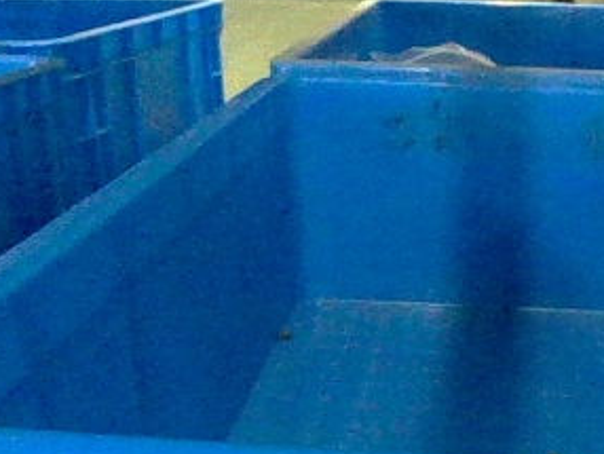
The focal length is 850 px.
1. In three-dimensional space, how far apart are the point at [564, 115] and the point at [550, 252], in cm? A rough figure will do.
9 cm
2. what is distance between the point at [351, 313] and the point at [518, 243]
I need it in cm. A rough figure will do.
12 cm
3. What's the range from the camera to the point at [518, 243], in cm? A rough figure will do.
56 cm
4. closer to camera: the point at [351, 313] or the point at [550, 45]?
The point at [351, 313]
